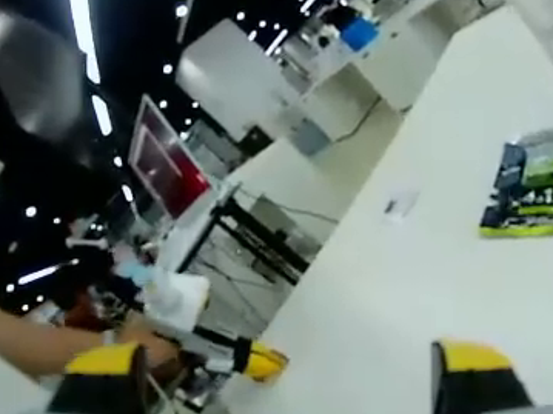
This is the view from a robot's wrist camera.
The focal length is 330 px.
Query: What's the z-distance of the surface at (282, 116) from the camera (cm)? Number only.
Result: 441.7
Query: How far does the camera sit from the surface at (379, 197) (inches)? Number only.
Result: 20.6
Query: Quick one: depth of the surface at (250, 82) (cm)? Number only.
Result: 433.4
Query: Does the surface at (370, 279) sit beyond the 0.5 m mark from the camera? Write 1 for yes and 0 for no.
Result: 0
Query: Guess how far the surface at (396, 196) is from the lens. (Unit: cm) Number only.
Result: 48.0
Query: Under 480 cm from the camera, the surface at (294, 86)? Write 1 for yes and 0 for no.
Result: 1
